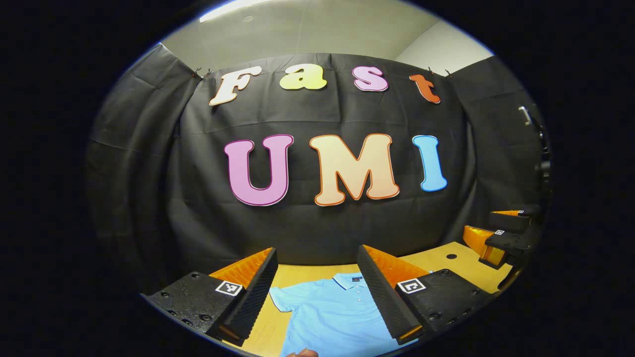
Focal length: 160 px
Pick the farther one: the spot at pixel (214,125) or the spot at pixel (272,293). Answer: spot at pixel (214,125)
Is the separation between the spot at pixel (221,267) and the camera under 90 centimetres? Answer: yep
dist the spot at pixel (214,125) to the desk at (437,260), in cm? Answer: 125.4
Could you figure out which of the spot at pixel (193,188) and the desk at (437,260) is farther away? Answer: spot at pixel (193,188)
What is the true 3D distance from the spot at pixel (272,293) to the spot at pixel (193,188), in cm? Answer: 62.0
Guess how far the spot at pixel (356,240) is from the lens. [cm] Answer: 57.7
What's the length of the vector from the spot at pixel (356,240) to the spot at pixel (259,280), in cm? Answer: 56.4
